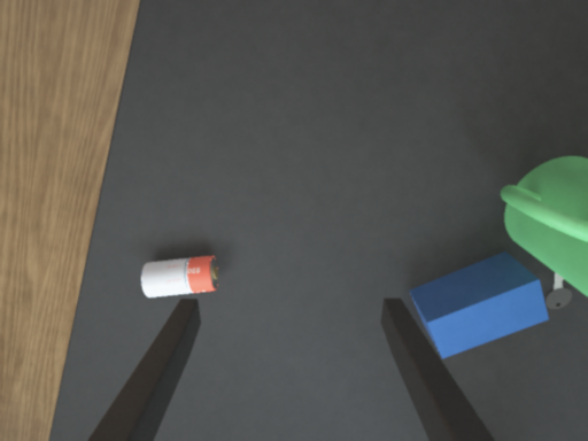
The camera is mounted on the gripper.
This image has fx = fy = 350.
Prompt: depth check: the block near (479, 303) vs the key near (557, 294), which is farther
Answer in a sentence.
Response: In terms of distance to the camera, between the block near (479, 303) and the key near (557, 294) the larger belongs to the key.

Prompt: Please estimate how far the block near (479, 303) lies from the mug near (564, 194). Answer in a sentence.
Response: Measured point to point, the block near (479, 303) and the mug near (564, 194) are 3.5 inches apart.

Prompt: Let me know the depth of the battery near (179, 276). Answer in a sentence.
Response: The battery near (179, 276) lies at roughly 9.9 inches from the camera.

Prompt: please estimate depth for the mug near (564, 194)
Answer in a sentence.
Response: Judging by eye, the mug near (564, 194) is 8.6 inches from the camera.

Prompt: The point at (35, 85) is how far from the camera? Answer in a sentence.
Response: Measured from the camera, the point at (35, 85) is 32.6 inches away.

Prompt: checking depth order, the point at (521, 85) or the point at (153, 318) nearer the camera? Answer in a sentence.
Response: Of the point at (521, 85) and the point at (153, 318), nearest the camera position is the point at (521, 85).

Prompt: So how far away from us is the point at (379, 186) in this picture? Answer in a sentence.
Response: The depth of the point at (379, 186) is 10.0 inches.

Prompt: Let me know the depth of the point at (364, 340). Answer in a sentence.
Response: The range from the camera to the point at (364, 340) is 12.3 inches.

